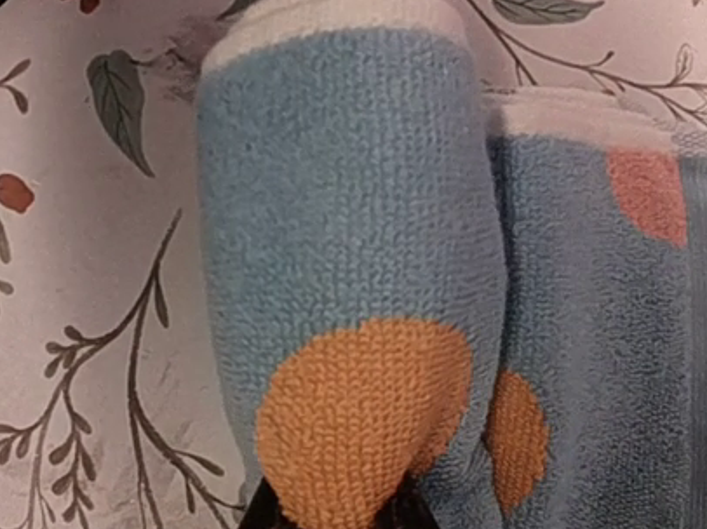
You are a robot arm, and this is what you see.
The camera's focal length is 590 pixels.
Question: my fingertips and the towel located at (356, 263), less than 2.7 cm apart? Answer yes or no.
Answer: no

